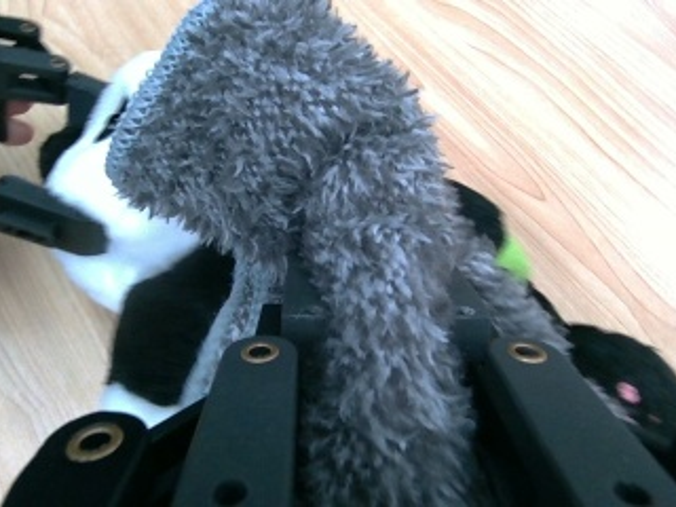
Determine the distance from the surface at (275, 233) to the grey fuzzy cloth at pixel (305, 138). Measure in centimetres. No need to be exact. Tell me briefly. That's roughly 2 cm.
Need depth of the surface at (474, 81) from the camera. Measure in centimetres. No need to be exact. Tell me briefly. I'd say 28 cm.
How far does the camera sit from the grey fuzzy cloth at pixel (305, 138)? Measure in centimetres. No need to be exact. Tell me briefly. The grey fuzzy cloth at pixel (305, 138) sits about 9 cm away.
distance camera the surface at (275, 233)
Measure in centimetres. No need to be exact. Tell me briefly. Looks like 10 cm.
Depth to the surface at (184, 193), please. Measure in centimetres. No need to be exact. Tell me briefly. Somewhere near 10 cm.
